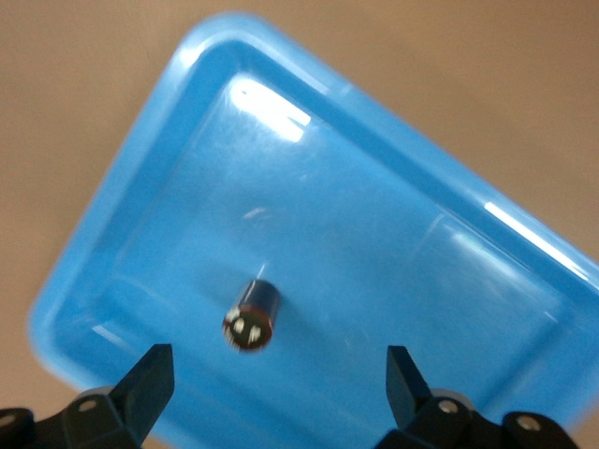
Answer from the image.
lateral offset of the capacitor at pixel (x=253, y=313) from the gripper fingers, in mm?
18 left

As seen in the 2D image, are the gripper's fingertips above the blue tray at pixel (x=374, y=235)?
No.

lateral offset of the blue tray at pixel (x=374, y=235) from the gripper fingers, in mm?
59 right

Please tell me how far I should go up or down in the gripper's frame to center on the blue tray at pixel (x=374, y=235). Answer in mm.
51 up

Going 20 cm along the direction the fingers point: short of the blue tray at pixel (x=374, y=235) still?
No.

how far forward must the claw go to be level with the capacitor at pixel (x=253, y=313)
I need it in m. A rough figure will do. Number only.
0.05

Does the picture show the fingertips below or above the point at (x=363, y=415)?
Above.

